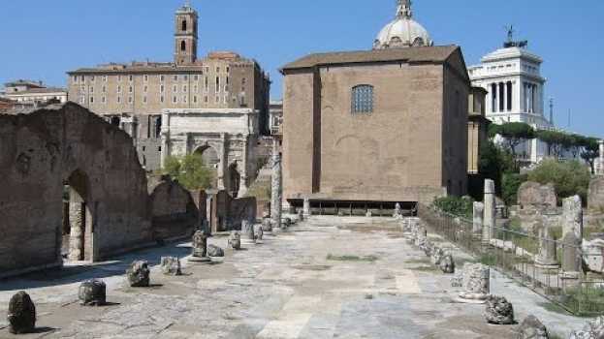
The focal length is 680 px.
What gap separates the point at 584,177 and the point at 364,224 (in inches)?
1104

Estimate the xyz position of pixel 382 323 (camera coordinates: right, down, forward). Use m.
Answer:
(1.07, 2.05, 9.02)

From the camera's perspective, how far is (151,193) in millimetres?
19000

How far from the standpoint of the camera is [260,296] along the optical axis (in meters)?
11.2

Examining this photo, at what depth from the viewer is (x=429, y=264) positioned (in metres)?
16.0

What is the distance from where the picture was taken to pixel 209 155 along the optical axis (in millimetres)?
76125

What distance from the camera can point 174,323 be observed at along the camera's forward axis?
883 cm

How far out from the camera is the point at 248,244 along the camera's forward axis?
68.4 feet

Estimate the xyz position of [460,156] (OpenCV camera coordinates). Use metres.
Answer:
(10.61, -0.88, 45.62)

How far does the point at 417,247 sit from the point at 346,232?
640 centimetres

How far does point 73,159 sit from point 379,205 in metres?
27.2

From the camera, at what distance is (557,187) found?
5144 centimetres

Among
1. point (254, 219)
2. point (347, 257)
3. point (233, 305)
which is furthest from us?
point (254, 219)

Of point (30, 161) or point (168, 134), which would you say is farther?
point (168, 134)

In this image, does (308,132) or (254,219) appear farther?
(308,132)

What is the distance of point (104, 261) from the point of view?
15391 millimetres

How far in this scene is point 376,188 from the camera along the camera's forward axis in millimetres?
40500

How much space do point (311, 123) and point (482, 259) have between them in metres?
26.0

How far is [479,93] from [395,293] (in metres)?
48.9

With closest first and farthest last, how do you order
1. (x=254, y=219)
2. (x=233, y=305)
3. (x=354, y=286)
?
(x=233, y=305) → (x=354, y=286) → (x=254, y=219)

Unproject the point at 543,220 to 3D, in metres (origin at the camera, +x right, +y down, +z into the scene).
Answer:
(11.02, 2.32, 31.03)

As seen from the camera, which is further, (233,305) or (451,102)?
(451,102)

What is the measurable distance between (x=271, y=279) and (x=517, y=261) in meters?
5.46
